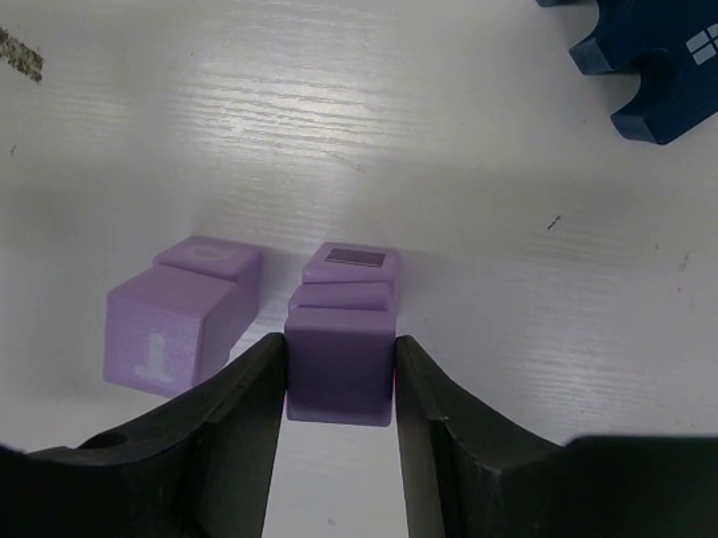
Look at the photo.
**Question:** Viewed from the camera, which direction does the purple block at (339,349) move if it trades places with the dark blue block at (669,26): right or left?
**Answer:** Right

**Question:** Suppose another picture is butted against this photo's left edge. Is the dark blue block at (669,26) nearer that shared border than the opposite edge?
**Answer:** No

